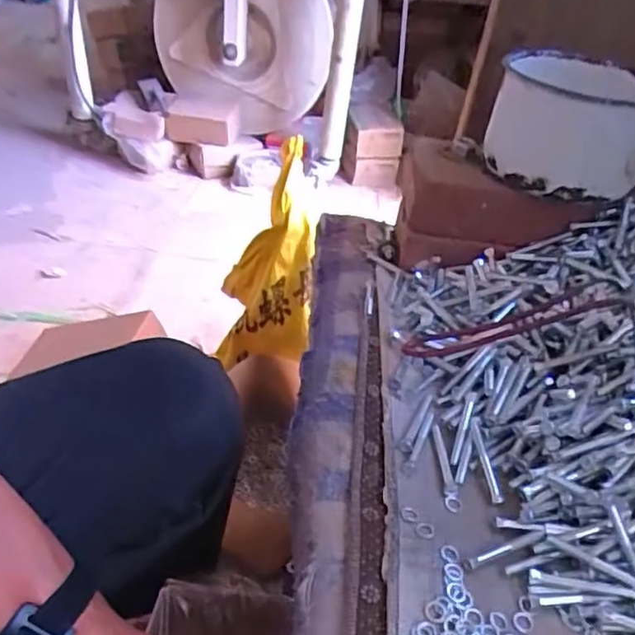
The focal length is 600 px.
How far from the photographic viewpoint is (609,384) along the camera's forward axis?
42.0 cm

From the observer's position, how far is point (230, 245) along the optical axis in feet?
4.757

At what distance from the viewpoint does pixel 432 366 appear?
46.8 cm

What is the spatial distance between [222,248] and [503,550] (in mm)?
1193

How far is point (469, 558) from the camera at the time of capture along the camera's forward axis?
347mm

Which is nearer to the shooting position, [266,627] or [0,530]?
[0,530]

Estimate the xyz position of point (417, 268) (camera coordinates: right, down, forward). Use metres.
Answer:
(0.092, -0.044, 0.578)

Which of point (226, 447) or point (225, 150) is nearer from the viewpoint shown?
point (226, 447)

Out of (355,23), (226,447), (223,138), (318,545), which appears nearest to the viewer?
(318,545)

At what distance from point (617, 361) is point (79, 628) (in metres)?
0.394

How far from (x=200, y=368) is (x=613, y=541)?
29.7cm

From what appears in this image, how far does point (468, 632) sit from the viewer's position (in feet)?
1.030

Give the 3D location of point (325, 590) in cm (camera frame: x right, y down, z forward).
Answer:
(0.5, 15.8, 33.2)

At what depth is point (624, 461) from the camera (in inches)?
15.12

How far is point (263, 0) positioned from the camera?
160.7cm

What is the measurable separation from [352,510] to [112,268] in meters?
1.205

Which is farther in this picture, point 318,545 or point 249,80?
point 249,80

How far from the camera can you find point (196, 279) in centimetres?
141.0

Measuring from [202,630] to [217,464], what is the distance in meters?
0.159

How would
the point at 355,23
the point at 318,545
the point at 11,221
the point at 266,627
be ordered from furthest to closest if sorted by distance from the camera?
the point at 11,221, the point at 355,23, the point at 266,627, the point at 318,545

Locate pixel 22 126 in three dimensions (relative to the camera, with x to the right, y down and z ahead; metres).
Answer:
(-1.010, -0.644, 2.122)

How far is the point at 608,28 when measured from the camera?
72.4 cm

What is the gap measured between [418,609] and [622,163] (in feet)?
1.264
